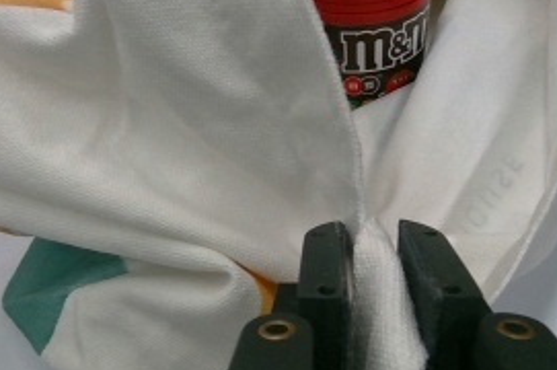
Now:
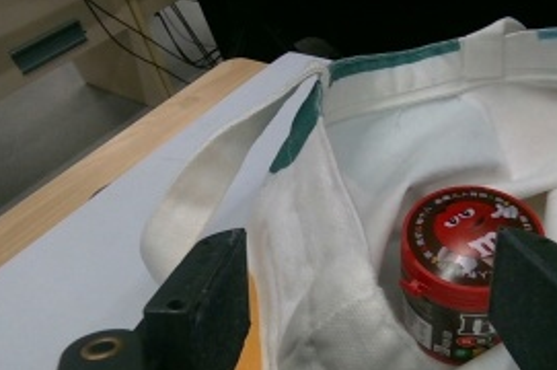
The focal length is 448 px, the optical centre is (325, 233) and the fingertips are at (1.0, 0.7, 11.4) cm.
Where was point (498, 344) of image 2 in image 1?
[390, 96]
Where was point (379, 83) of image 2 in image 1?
out of view
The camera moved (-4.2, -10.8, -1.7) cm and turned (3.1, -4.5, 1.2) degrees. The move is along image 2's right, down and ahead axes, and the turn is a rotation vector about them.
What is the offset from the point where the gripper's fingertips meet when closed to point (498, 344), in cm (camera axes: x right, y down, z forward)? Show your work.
Match in image 1: (390, 96)
Lens distortion: small
Corrected for the turn = (390, 96) rotated by (-3.1, 4.5, -1.2) degrees = (423, 119)
Shift in y = 119 - 344 = -225 px
Pixels from centre = 119 - 233 = -114 px
Depth = (focal length * move down - pixels from centre * move ahead) / shift = (448 * (-10.8) - (-114) * (-1.7)) / (-225) = (-4838.4 - 193.8) / (-225) = -5032.2 / (-225) = 22.4 cm
Right of the camera = (x - centre x) * depth / focal length = (498 - 325) * 22.4 / 448 = 8.7 cm
Down from the camera = (y - centre y) * depth / focal length = (344 - 233) * 22.4 / 448 = 5.5 cm
Offset = (right, down, depth) - fingertips = (8.7, 5.5, 22.4) - (1.0, 0.7, 11.4) = (7.7, 4.8, 11.0) cm
Between the fingers? no
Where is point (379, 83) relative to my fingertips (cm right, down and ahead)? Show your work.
Match in image 1: out of view, so can't triangulate
Estimated depth ≈ 27.6 cm
Right of the camera = (x - centre x) * depth / focal length = (379 - 325) * 27.6 / 448 = 3.3 cm
Down from the camera = (y - centre y) * depth / focal length = (83 - 233) * 27.6 / 448 = -9.2 cm
Offset = (right, down, depth) - fingertips = (3.3, -9.2, 27.6) - (1.0, 0.7, 11.4) = (2.3, -9.9, 16.2) cm
Between the fingers? no
